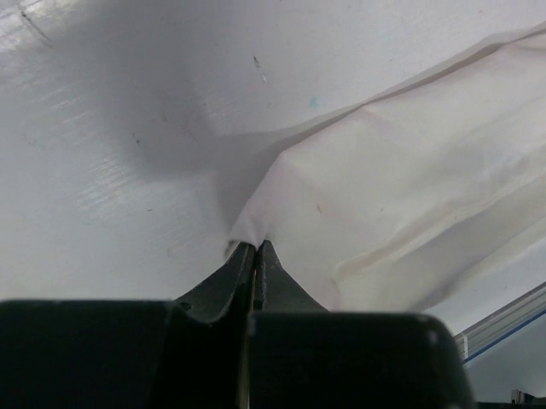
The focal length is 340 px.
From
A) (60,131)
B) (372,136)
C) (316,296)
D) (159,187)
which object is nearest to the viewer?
(60,131)

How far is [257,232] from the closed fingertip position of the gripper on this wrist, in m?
0.04

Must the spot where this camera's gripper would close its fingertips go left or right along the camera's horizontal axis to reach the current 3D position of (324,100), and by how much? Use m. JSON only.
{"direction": "right", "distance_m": 0.033}

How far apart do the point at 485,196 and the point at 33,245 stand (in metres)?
0.28

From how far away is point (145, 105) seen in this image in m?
0.14

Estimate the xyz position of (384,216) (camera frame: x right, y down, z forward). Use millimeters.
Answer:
(75, 6, 221)

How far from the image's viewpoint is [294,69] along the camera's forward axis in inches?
6.16

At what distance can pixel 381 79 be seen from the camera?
175 mm

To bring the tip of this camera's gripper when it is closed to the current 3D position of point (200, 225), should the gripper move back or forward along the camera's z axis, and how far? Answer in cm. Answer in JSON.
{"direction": "forward", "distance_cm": 3.5}

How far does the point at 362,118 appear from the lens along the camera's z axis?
0.591 feet

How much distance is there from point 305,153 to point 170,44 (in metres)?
0.08

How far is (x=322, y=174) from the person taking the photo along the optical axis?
0.19 m

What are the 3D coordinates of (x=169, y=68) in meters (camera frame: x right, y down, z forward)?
(-0.042, -0.057, 0.138)

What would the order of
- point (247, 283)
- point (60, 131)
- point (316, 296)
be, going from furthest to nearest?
point (316, 296)
point (60, 131)
point (247, 283)

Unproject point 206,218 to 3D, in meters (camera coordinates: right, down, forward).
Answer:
(-0.036, 0.007, 0.183)

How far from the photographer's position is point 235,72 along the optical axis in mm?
148

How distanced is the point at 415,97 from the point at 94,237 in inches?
7.33

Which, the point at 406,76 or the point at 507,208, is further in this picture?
the point at 507,208

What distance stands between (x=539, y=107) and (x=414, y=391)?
0.833ft

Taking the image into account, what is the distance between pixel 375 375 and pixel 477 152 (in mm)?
233

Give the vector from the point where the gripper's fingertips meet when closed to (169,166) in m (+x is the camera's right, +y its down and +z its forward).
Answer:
(-0.043, -0.037, 0.011)

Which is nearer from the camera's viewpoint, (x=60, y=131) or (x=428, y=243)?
(x=60, y=131)

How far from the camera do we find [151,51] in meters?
0.13

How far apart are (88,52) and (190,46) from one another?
0.04 meters

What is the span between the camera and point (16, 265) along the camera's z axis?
161mm

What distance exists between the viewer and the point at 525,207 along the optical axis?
0.28 meters

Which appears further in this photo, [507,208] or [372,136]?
[507,208]
